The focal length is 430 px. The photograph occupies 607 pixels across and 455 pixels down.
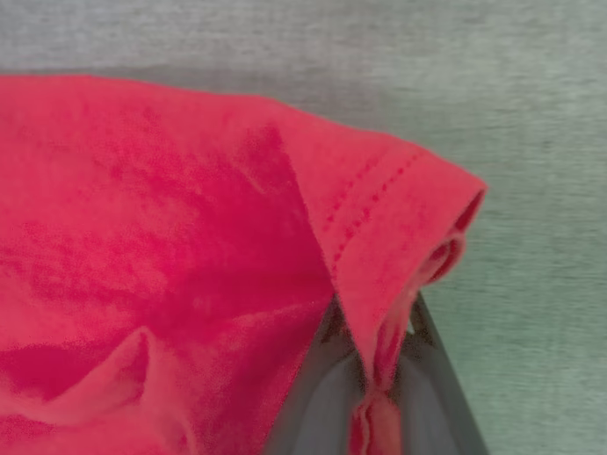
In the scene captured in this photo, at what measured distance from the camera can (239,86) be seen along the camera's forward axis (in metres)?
0.116

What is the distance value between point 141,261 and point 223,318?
0.090ft

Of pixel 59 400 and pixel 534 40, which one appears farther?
pixel 59 400

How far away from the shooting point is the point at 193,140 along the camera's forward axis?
0.110 m

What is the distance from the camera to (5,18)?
0.125 meters

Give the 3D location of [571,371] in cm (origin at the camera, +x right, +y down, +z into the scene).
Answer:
(7.5, 4.1, 11.4)

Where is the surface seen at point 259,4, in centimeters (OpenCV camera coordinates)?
(-1.1, -5.8, 11.2)

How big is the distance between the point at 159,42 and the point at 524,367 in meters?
0.134

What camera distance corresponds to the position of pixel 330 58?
0.363 feet

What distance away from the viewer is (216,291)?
119mm

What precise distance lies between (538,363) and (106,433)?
0.123 meters

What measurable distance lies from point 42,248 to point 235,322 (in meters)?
0.058

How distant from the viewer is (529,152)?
105 millimetres

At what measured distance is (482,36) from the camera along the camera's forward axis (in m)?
0.103

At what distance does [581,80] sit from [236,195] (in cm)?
9.3

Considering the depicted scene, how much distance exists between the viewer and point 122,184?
0.119m

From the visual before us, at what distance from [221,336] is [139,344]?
0.024m

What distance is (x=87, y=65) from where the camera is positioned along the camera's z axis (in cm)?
12.3

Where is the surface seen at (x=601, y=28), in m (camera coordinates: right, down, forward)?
(0.076, -0.051, 0.097)
